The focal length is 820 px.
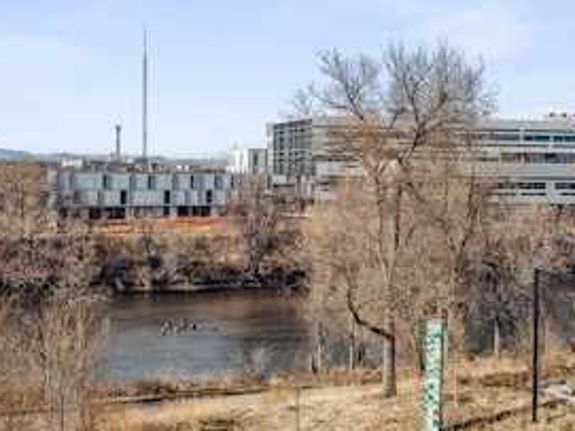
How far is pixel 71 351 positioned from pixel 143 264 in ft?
138

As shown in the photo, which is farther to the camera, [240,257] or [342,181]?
[240,257]

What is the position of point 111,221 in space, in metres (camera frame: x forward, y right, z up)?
(76.02, -16.31, -0.56)

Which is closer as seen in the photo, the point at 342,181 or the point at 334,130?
the point at 334,130

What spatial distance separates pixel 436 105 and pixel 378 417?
7667 millimetres

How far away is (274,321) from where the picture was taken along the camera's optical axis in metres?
44.3

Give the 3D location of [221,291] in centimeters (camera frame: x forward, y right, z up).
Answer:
(5554, -443, -513)

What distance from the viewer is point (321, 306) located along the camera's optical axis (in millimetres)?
30500

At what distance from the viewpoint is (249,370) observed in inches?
1255

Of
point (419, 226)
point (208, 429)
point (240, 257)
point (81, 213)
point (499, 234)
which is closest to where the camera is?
point (208, 429)

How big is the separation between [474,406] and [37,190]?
5352cm

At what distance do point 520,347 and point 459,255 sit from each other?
8.05 metres

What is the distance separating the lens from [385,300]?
21.2m

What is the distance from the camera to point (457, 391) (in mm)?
19073

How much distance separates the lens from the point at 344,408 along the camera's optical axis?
19.0m

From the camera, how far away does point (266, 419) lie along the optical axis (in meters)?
18.5

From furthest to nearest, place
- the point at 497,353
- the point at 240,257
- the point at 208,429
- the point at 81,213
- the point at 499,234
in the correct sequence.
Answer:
1. the point at 81,213
2. the point at 240,257
3. the point at 499,234
4. the point at 497,353
5. the point at 208,429

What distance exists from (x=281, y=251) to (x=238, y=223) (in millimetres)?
5106

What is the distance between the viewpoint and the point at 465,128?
22.3 m

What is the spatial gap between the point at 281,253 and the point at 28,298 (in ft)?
59.0

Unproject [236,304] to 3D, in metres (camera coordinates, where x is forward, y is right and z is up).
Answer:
(50.48, -3.11, -5.44)

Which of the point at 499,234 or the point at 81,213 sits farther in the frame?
the point at 81,213

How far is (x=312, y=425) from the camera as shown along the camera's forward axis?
57.1ft
